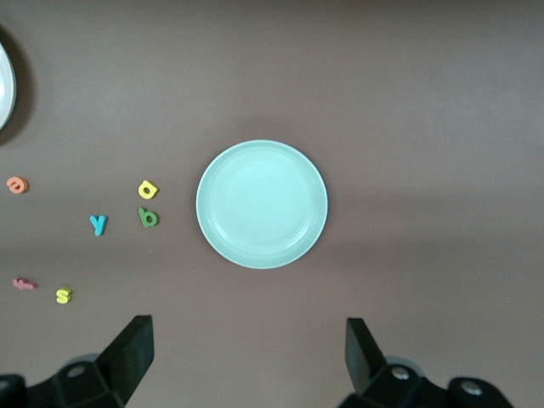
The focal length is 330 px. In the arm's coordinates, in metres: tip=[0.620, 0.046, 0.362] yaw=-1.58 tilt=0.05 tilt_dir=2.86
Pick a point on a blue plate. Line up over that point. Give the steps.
Blue plate: pixel (261, 195)
Going straight down, the gripper lands at: (268, 205)
Error right in the image ≈ -0.010 m
Error up in the image ≈ 0.017 m
Image right, in the arm's axes = (cos(yaw), sin(yaw)) = (cos(-1.58), sin(-1.58)) = (-0.009, -1.000)
Image up, in the arm's axes = (-sin(yaw), cos(yaw)) = (1.000, -0.009)
Move = error right × image right + error up × image up = -0.010 × (-0.009, -1.000) + 0.017 × (1.000, -0.009) = (0.017, 0.010) m
Target = tip + move = (0.620, 0.046) + (0.017, 0.010) = (0.637, 0.056) m
Distance to move = √(0.017² + 0.010²) = 0.01972 m
Lined up already (within 0.02 m)? 0.01972 < 0.02, so yes
